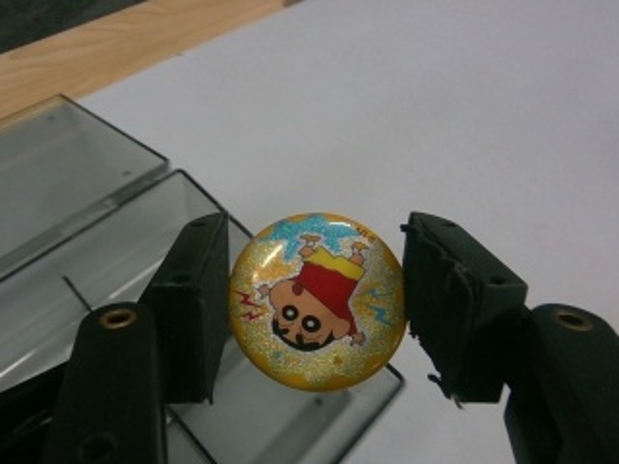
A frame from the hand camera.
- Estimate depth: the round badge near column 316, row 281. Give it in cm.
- 8.9 centimeters.
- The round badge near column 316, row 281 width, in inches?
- Maybe 1.5 inches.
